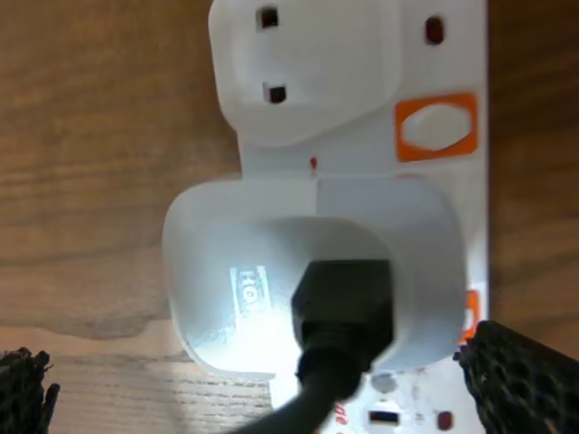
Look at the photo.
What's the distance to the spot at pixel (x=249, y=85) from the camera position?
Looks like 11.2cm.
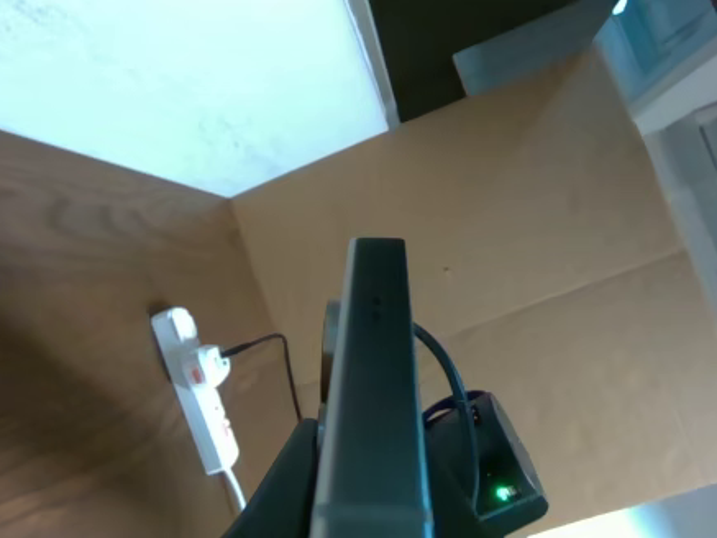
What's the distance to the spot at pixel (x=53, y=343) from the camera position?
Looks like 48.0cm.
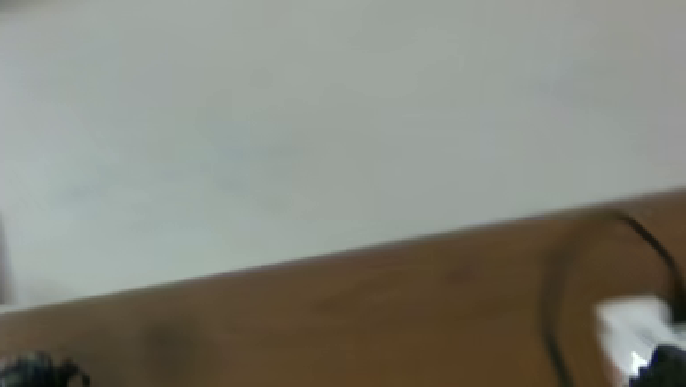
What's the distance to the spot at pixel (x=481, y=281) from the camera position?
Looks like 54.1cm.
